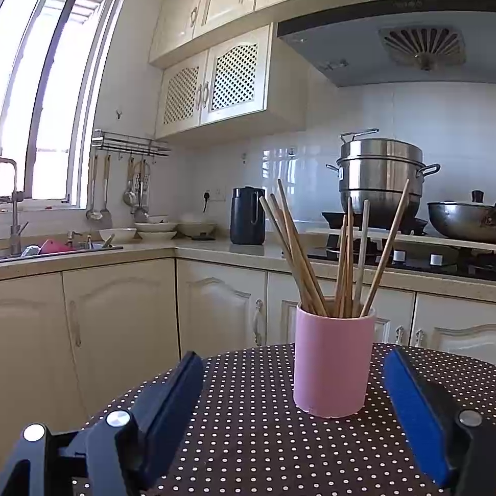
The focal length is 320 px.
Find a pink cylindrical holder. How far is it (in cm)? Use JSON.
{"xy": [333, 361], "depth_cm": 28.9}
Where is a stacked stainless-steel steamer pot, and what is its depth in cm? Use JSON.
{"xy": [379, 171], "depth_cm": 86.8}
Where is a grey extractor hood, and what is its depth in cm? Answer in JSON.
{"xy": [418, 42], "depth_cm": 79.6}
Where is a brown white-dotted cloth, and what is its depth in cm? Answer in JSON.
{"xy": [280, 483], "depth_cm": 20.5}
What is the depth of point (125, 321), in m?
0.912
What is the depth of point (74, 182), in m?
1.207
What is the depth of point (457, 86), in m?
0.999
